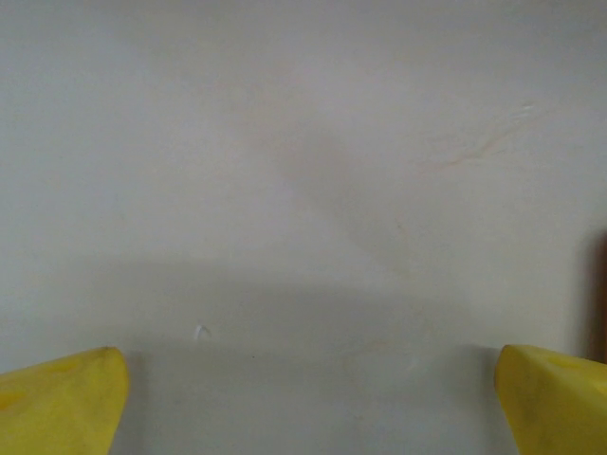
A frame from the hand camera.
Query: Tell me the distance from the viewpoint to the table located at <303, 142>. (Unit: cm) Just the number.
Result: 9.4
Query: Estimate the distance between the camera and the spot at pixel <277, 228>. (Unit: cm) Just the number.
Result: 9.8
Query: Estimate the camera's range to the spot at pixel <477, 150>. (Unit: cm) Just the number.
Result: 9.2
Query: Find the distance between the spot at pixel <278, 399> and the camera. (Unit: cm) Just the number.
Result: 10.5
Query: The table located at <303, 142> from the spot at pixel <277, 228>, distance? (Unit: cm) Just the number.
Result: 2.3
